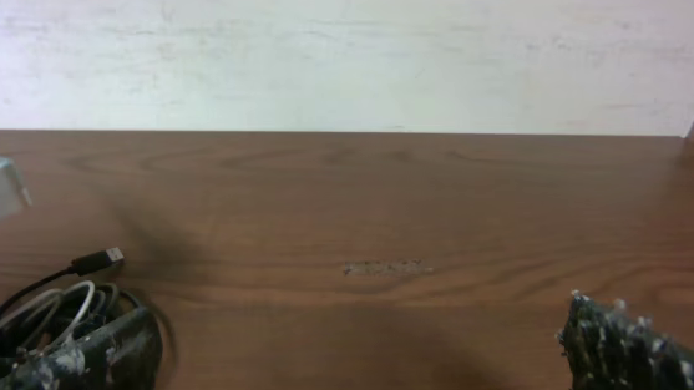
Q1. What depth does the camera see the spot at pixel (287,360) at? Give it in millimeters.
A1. approximately 276 millimeters

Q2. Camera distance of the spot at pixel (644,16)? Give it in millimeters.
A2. approximately 530 millimeters

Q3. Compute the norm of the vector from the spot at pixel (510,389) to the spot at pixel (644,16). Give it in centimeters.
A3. approximately 53.7 centimeters

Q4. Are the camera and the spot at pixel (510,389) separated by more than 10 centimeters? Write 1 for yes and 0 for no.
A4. 1

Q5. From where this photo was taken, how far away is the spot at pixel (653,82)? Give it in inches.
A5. approximately 22.7 inches

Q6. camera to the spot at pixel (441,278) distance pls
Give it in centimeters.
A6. approximately 34.7 centimeters

